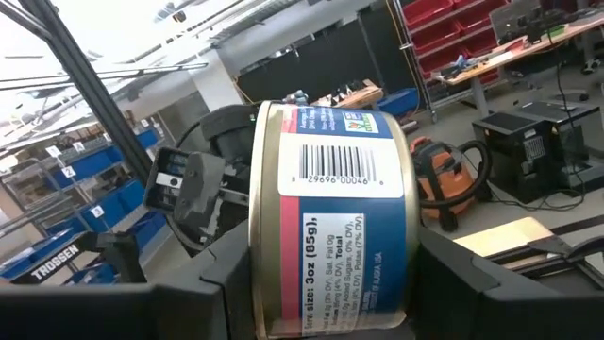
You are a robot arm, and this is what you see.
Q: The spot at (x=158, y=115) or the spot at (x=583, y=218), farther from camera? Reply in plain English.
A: Looks like the spot at (x=158, y=115).
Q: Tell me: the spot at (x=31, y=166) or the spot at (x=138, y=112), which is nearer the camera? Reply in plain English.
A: Looks like the spot at (x=31, y=166).
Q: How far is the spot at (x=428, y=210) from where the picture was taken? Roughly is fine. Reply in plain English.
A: 7 ft.
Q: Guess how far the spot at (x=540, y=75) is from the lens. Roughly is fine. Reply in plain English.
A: Somewhere near 10 ft.
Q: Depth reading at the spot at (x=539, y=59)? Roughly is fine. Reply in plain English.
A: Estimated at 9 ft.
